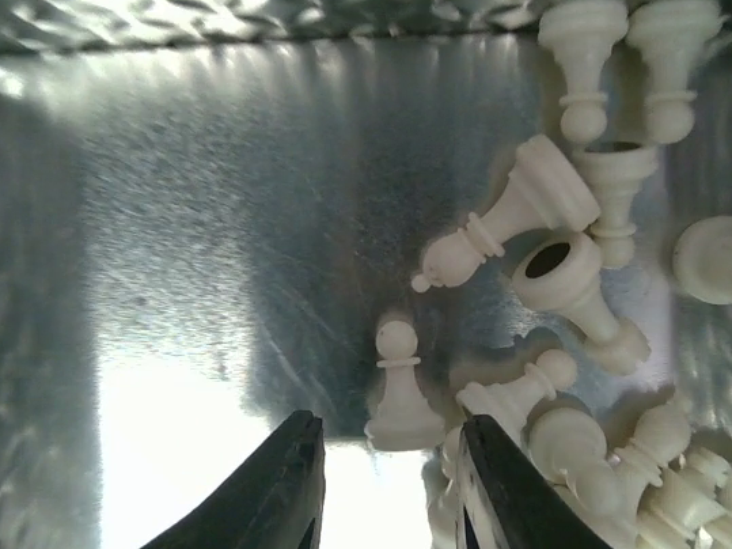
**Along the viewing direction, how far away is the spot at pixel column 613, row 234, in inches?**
3.9 inches

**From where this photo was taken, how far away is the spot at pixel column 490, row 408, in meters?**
0.101 meters

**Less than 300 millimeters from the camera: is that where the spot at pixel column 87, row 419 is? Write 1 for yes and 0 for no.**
1

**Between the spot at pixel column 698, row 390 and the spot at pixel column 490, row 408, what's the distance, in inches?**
1.9 inches

